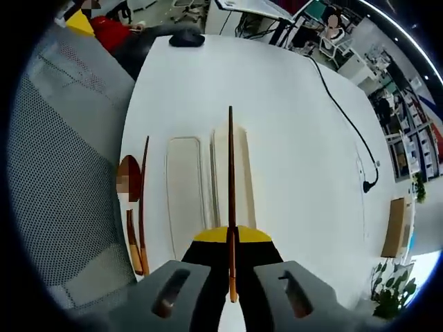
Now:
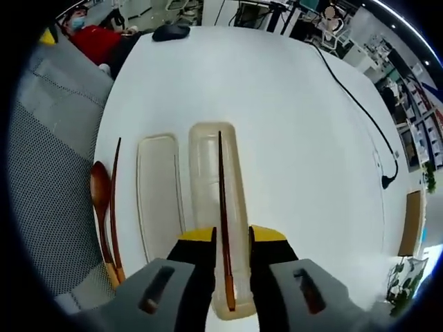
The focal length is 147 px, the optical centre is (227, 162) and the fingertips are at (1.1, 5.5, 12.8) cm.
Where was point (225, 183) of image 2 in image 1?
[235, 186]
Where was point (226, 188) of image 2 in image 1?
[236, 191]
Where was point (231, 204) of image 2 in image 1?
[243, 205]
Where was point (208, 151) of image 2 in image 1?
[226, 154]
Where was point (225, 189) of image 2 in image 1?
[235, 192]
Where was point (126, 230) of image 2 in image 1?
[153, 217]
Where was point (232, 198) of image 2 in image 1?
[244, 200]
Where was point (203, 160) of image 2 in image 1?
[222, 161]
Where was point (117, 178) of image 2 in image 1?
[146, 172]
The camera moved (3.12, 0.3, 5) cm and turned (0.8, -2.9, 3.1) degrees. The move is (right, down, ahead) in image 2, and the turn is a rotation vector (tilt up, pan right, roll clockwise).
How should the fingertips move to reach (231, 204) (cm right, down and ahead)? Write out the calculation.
Match in image 1: (243, 205)
Lens distortion: small
With the camera's turn undone = (243, 205) rotated by (-0.8, 2.9, -3.1) degrees = (253, 206)
Shift in x = 253 - 231 = 22 px
Pixels from centre = 253 - 227 = 26 px
Depth = (focal length · move right - pixels from centre · move ahead) / shift = (147 · 3.12 - 26 · 5) / 22 = (458.64 - 130) / 22 = 328.64 / 22 = 14.9 cm
Right of the camera = (x - centre x) · depth / focal length = (231 - 227) · 14.9 / 147 = 0.4 cm
Down from the camera = (y - centre y) · depth / focal length = (204 - 162) · 14.9 / 147 = 4.3 cm
Offset = (right, down, depth) - fingertips = (0.4, 4.3, 14.9) - (1.1, 5.5, 12.8) = (-0.7, -1.2, 2.1) cm
Between the fingers? no
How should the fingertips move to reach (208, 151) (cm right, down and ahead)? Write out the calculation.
Match in image 1: (226, 154)
Lens distortion: small
With the camera's turn undone = (226, 154) rotated by (-0.8, 2.9, -3.1) degrees = (233, 156)
Shift in x = 233 - 208 = 25 px
Pixels from centre = 233 - 227 = 6 px
Depth = (focal length · move right - pixels from centre · move ahead) / shift = (147 · 3.12 - 6 · 5) / 25 = (458.64 - 30) / 25 = 428.64 / 25 = 17.1 cm
Right of the camera = (x - centre x) · depth / focal length = (208 - 227) · 17.1 / 147 = -2.2 cm
Down from the camera = (y - centre y) · depth / focal length = (151 - 162) · 17.1 / 147 = -1.3 cm
Offset = (right, down, depth) - fingertips = (-2.2, -1.3, 17.1) - (1.1, 5.5, 12.8) = (-3.3, -6.8, 4.3) cm
Between the fingers? no
